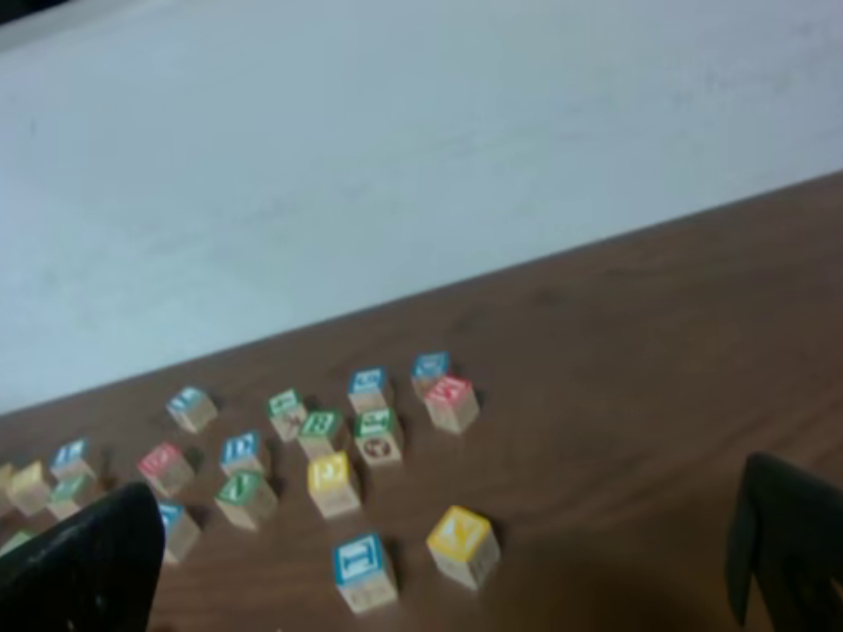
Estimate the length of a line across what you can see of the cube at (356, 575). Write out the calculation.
True size ≈ 3.3 cm
Edges: (336, 583), (389, 564)
Apparent size = sqrt((389 - 336)^2 + (583 - 564)^2) = 56 px
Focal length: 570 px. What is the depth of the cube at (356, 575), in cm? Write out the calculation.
Depth = focal length * true size / apparent size = 570 * 3.3 / 56 = 33.6 cm
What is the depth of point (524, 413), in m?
0.454
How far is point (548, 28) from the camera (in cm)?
53.9
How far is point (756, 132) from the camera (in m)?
0.609
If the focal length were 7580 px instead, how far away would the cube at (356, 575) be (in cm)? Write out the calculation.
Depth = focal length * true size / apparent size = 7580 * 3.3 / 56 = 446.7 cm
